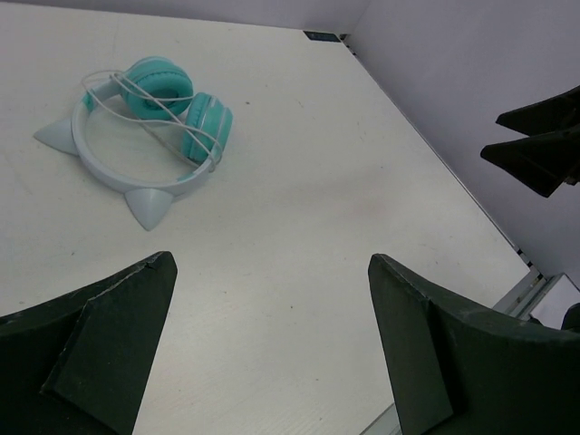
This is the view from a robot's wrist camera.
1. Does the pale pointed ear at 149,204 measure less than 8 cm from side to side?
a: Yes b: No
a
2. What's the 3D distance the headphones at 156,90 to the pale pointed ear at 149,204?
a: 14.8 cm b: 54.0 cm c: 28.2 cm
a
